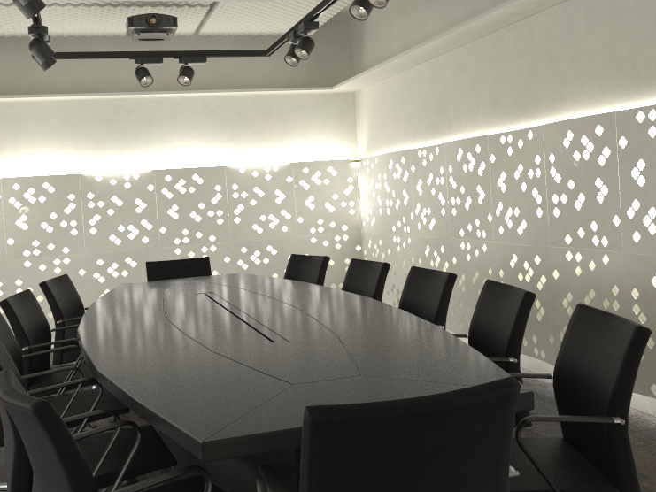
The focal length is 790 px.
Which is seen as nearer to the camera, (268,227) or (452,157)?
(452,157)

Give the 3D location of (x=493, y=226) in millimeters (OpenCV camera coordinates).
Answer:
(1003, -116, 4769)

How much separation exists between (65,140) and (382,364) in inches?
197

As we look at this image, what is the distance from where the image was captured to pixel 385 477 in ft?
4.66

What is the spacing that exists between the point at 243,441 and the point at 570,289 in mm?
2901

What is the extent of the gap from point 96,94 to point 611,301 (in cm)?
431

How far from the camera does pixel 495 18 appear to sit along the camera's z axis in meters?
4.29

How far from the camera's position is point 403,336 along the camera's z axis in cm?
248

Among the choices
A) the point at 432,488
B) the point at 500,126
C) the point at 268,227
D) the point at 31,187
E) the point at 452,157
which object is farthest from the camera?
the point at 268,227

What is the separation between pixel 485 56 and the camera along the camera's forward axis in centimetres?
482

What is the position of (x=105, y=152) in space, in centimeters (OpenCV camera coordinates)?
(-185, -78, 650)

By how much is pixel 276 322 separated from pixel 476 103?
264cm

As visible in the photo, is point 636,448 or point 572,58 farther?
point 572,58

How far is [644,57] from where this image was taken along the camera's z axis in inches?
137

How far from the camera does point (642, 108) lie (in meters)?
3.45

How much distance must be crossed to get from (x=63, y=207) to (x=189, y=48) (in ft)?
5.63

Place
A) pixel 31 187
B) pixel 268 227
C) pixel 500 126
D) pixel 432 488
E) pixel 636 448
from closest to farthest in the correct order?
pixel 432 488 < pixel 636 448 < pixel 500 126 < pixel 31 187 < pixel 268 227

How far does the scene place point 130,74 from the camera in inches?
257

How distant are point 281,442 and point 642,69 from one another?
271 cm

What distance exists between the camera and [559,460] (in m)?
2.09

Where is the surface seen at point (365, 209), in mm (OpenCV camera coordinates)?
(326, -324, 6891)

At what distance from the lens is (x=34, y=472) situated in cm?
171

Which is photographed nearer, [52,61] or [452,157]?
[52,61]
